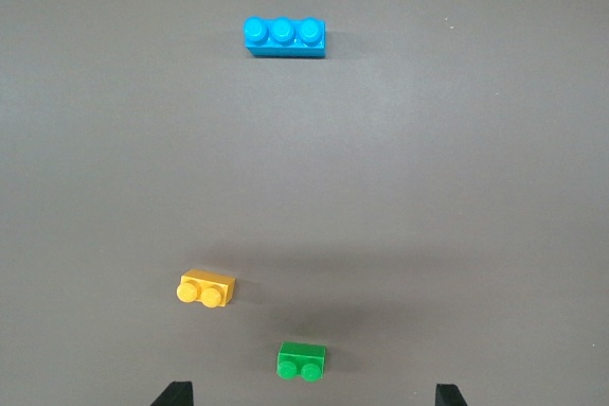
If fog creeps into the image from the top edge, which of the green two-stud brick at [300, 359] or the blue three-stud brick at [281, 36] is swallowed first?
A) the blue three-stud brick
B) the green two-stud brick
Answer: A
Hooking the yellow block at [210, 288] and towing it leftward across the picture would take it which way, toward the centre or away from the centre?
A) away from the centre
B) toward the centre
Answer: A
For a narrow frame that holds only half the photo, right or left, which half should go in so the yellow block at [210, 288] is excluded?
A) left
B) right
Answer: B
